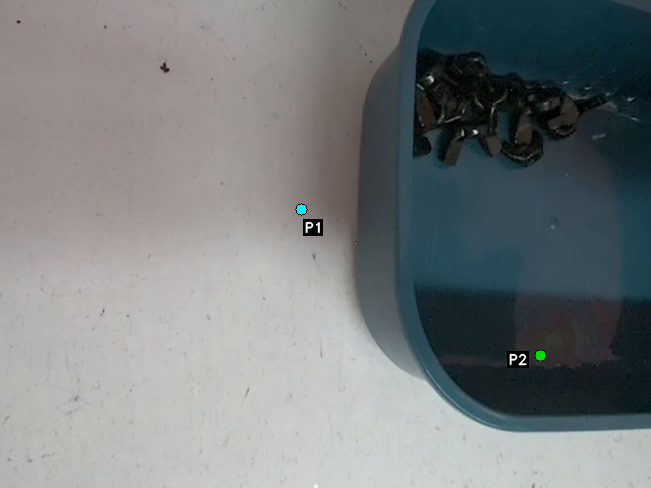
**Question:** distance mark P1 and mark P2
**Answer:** ~0.137 m

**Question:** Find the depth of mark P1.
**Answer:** ~0.241 m

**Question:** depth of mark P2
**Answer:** ~0.275 m

